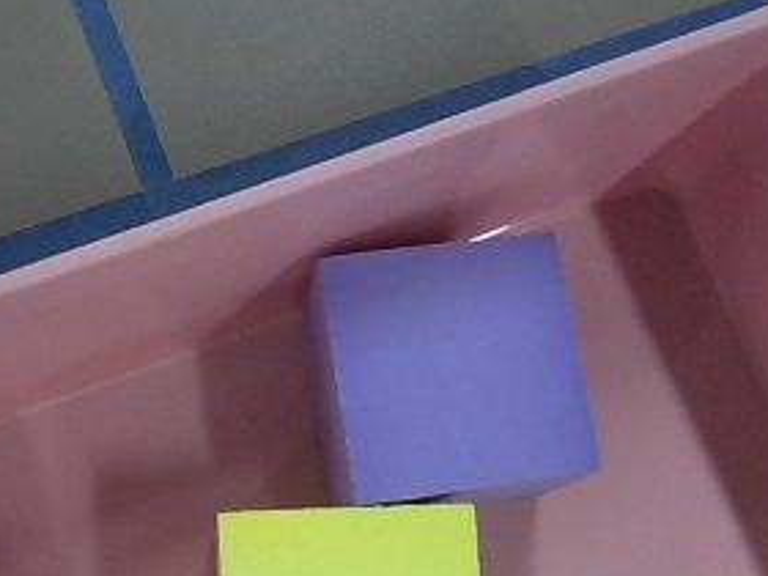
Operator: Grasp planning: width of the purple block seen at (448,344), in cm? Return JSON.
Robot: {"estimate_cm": 6.3}
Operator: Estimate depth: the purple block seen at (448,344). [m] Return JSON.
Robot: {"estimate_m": 0.308}
